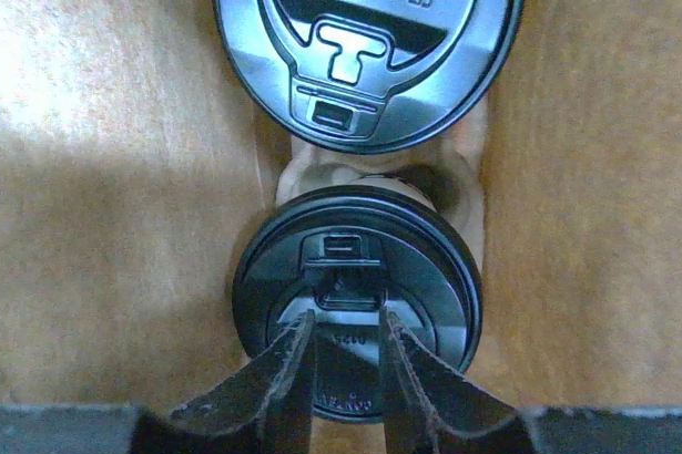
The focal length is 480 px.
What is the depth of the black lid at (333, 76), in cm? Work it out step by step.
Real span ~ 8.5 cm
Edge pixels: (238, 76), (494, 76)
Span in pixels = 494 - 238 = 256 px
Distance from the camera = focal length * real span / span in pixels = 480 * 8.5 / 256 = 15.9 cm
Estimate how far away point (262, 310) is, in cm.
20.2
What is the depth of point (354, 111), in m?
0.167
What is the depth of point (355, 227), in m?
0.185
